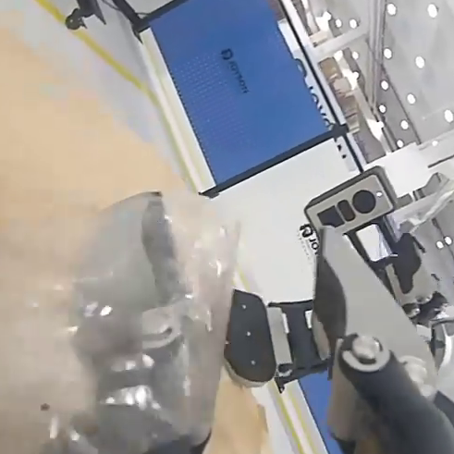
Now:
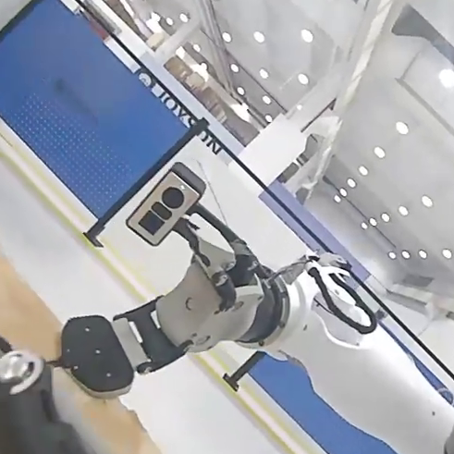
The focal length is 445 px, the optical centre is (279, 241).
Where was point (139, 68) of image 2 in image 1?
[301, 58]
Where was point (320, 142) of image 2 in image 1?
[443, 184]
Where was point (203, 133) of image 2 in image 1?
[341, 138]
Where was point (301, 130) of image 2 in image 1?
[429, 166]
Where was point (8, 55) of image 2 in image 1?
[190, 13]
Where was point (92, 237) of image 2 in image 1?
[206, 199]
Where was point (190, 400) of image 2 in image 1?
hidden
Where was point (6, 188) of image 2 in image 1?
[149, 129]
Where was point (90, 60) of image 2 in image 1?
[259, 38]
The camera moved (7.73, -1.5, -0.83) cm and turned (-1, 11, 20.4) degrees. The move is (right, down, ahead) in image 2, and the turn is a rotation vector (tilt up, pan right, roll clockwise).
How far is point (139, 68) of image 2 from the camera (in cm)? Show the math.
Match in image 1: (301, 58)
Lens distortion: small
Corrected for the turn = (301, 58) rotated by (1, -11, -20.4) degrees = (148, 64)
Shift in x = 148 − 139 = 9 px, too small to triangulate
Estimated depth ≈ 314.5 cm
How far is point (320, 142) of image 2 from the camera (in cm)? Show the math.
Match in image 1: (443, 184)
Lens distortion: small
Corrected for the turn = (443, 184) rotated by (1, -11, -20.4) degrees = (324, 142)
Shift in x = 324 − 320 = 4 px, too small to triangulate
Estimated depth ≈ 661.3 cm
